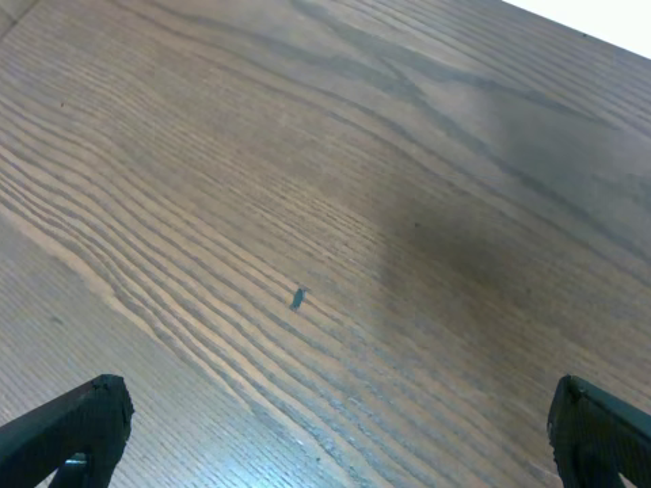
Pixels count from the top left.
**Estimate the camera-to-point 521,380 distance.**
25.8 cm.

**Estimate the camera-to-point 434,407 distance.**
25.8 cm.

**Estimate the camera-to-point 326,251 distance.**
29.7 cm.

